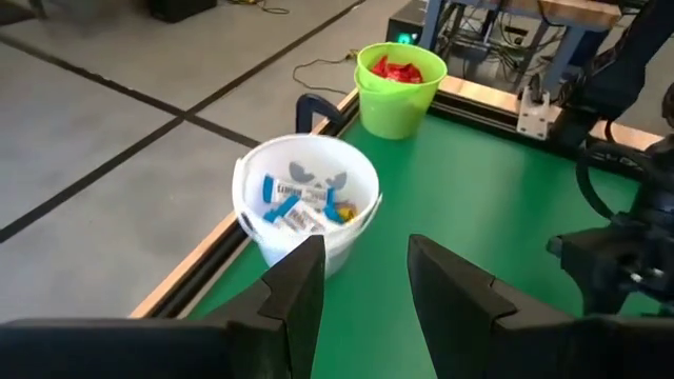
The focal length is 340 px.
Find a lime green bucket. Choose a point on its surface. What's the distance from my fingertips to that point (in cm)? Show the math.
Where the fingertips would meet: at (371, 251), depth: about 11.0 cm
Lime green bucket: at (396, 101), depth: about 52.9 cm
Ahead = object depth - fingertip depth = 52.9 - 11.0 = 41.9 cm
Right of the fingertips: about 7.8 cm
Down from the fingertips: about -16.0 cm
Distance = sqrt(ahead^2 + right^2 + down^2) = sqrt(41.9^2 + 7.8^2 + (-16.0)^2) = 45.5 cm
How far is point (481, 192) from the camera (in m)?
0.524
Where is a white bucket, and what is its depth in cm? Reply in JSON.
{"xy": [310, 159], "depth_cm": 41.8}
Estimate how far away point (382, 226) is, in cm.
46.5
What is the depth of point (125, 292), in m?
1.267
